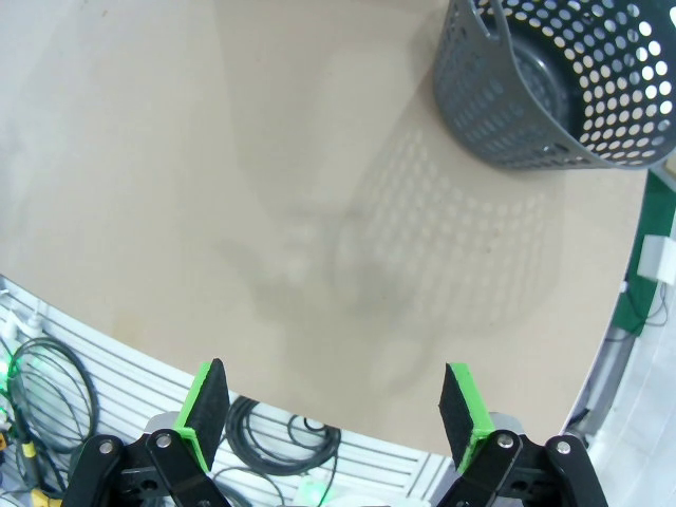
Point <544, 171> appears at a camera distance of 42 centimeters.
The actual distance between point <544, 171> and point <627, 467> is close to 147 centimeters.
The depth of the basket at <560, 79> is 39 centimeters.
From the viewpoint of this photo, point <344, 25> is 40 centimeters away.
The depth of point <269, 273> is 42 centimeters.
Measured from the camera, point <494, 370> is 43 centimeters away.
Comparing how far point <627, 467> and point <495, 342> are from the camera, the nearer is point <495, 342>.
